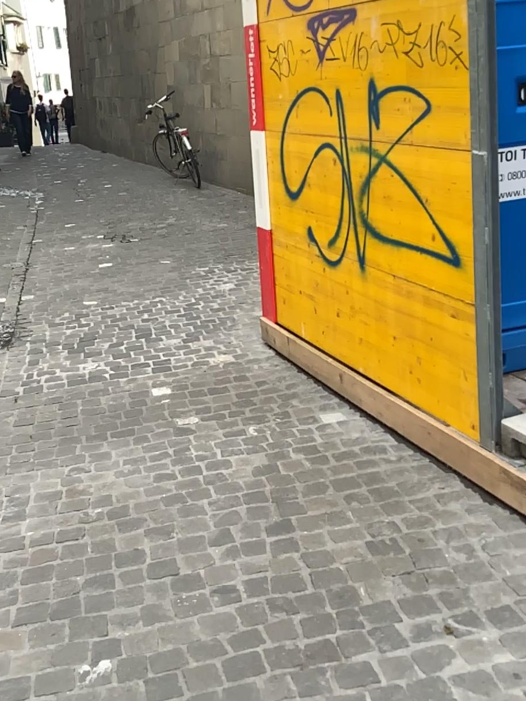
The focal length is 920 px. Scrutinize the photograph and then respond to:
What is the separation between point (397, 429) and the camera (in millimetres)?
3620

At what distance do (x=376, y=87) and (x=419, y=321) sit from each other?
2.89 feet

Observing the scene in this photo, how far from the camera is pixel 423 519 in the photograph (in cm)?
302

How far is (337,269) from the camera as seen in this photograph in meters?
4.01

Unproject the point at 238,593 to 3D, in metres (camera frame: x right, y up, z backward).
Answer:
(-0.07, -0.71, -2.71)

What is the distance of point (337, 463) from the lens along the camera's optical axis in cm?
348

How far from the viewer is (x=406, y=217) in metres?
3.35

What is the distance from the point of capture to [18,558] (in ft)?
9.79

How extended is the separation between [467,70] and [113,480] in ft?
6.34

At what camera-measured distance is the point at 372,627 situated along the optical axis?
250cm

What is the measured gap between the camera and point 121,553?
2969mm

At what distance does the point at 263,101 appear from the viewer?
4381 millimetres

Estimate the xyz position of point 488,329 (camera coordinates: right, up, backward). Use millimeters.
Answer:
(737, 69, -3040)

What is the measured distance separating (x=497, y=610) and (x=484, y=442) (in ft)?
2.49

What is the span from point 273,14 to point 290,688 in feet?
9.77

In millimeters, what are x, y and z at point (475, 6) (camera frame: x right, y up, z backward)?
(630, 1021, -2719)
